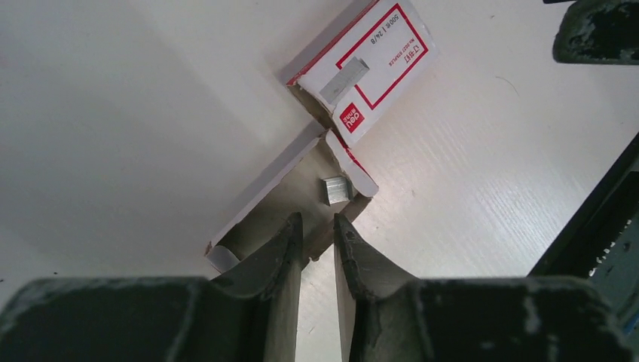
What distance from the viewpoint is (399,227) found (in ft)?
0.568

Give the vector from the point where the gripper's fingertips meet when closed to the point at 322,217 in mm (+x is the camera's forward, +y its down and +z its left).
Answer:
(9, -1, -3)

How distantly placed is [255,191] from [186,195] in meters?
0.029

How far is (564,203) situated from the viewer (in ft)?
0.698

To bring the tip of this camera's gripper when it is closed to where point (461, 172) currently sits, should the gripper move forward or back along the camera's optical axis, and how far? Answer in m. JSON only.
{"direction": "forward", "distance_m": 0.034}

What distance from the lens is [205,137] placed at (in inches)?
5.47

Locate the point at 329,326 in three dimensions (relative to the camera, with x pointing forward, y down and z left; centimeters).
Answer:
(16.5, 7.2, -0.4)

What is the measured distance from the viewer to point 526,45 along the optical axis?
19.1 centimetres

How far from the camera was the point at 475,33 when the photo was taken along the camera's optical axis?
0.179 metres

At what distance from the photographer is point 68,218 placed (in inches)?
4.92

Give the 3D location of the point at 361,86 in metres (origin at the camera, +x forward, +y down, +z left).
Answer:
(0.145, -0.043, -0.017)

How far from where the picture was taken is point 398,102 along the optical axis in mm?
167

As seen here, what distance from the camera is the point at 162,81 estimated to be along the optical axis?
13.2 cm

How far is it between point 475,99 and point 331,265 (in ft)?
0.400

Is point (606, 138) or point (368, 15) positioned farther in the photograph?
point (606, 138)

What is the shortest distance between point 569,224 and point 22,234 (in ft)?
0.973

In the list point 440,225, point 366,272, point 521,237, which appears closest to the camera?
point 366,272

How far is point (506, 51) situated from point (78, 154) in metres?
0.220

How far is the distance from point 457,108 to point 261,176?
114 millimetres

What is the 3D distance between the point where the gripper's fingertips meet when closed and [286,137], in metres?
0.041

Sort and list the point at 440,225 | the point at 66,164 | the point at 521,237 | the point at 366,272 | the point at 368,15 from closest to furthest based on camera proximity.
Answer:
1. the point at 366,272
2. the point at 66,164
3. the point at 368,15
4. the point at 440,225
5. the point at 521,237

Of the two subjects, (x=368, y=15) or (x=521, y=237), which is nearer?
(x=368, y=15)

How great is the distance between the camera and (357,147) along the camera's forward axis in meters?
0.162

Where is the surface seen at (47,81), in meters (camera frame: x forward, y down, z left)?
(0.120, -0.038, 0.102)

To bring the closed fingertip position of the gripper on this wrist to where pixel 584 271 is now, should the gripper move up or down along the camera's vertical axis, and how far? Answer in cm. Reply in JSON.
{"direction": "down", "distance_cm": 4.4}

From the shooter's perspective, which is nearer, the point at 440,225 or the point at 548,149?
the point at 440,225
